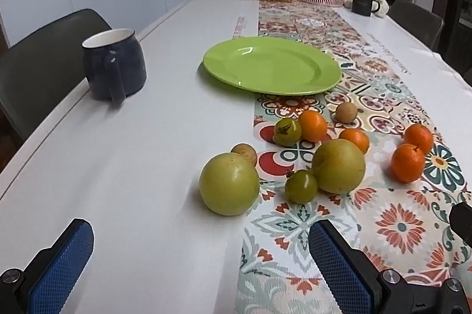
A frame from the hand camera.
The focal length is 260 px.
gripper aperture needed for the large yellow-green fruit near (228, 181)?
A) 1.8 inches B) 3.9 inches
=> A
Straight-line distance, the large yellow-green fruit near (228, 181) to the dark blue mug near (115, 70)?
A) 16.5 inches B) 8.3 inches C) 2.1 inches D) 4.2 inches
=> B
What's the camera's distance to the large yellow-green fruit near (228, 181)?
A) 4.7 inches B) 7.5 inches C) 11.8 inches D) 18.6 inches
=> B
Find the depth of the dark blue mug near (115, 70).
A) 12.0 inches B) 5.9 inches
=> A
